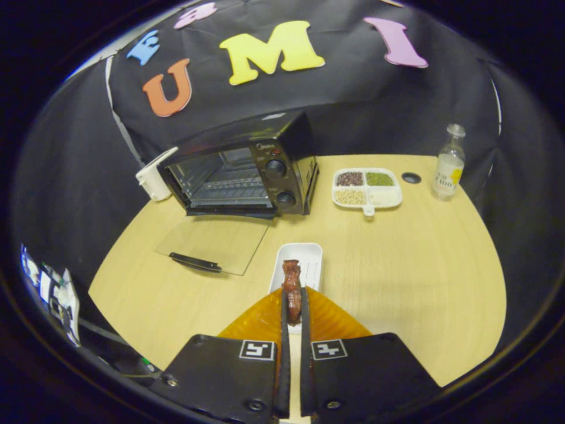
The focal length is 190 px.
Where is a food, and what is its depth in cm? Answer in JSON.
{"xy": [346, 196], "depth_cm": 40.9}
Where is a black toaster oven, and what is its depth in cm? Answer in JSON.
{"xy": [239, 171], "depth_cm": 54.1}
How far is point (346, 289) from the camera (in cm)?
25.9
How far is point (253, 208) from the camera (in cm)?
41.8
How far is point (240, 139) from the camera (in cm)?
29.7
